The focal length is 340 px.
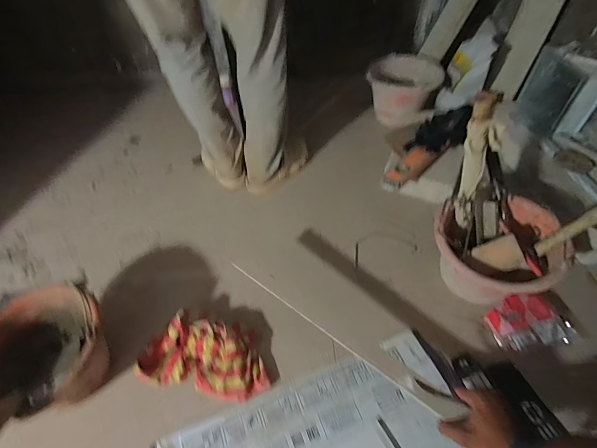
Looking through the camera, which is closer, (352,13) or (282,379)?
(282,379)

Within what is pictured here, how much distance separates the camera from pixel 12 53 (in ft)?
3.730

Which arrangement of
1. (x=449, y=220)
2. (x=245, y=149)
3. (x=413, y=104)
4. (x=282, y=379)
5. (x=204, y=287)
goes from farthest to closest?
1. (x=413, y=104)
2. (x=245, y=149)
3. (x=204, y=287)
4. (x=449, y=220)
5. (x=282, y=379)

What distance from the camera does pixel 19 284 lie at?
0.846m

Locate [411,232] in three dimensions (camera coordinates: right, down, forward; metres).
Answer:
(0.293, 0.022, 0.878)

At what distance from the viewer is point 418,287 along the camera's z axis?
0.818 m

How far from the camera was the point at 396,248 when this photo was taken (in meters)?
0.865

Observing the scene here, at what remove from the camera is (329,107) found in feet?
4.629

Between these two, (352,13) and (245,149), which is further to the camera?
(352,13)

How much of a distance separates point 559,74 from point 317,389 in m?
1.031

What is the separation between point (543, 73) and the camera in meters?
0.998

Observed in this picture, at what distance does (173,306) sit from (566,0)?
1337 millimetres

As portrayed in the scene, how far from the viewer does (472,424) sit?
20.47 inches

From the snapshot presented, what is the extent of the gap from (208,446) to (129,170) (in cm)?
86.7

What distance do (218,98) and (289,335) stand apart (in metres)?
0.627

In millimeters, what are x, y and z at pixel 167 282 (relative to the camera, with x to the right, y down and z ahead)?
(-335, 149, 842)

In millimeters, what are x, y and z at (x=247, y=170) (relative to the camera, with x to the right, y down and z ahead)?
(-157, -160, 1018)

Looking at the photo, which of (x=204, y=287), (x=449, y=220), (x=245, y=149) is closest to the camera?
(x=449, y=220)

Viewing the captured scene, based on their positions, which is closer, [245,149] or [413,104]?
[245,149]

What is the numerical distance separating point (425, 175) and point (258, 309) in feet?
1.927

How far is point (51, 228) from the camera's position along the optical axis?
0.970m

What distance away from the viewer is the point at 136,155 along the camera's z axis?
115.4 cm

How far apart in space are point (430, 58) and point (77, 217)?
1.287 meters
